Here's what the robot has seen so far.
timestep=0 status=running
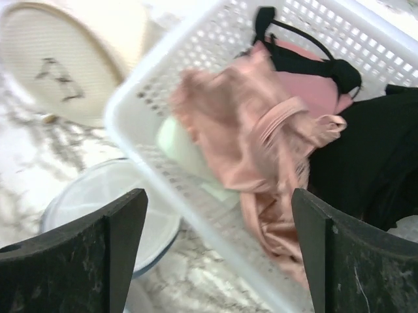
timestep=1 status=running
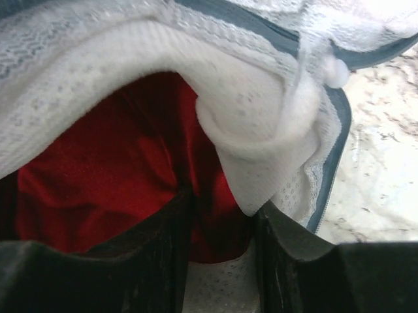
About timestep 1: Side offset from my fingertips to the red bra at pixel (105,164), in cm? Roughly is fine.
left by 6 centimeters
